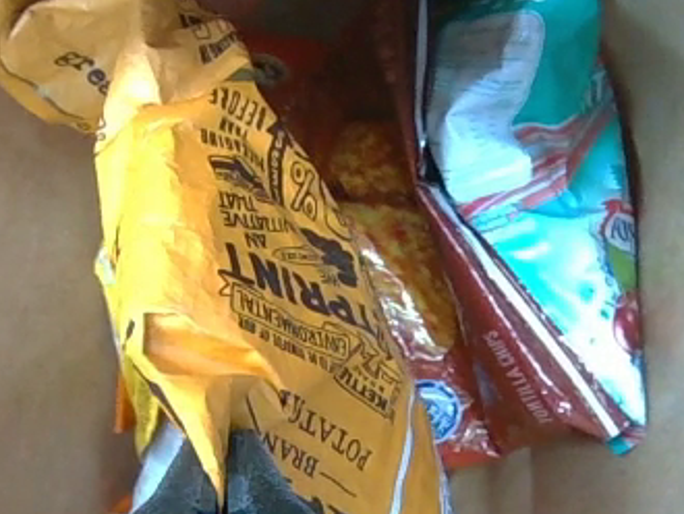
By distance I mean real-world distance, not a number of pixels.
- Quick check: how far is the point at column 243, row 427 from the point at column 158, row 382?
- I'd say 1.7 cm.
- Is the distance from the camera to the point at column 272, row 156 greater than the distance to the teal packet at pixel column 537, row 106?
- No
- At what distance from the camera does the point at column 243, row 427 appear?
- About 14.2 cm from the camera.
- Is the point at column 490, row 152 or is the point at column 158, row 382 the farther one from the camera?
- I'd go with the point at column 490, row 152.
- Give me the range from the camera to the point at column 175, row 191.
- Roughly 15.7 cm from the viewpoint.
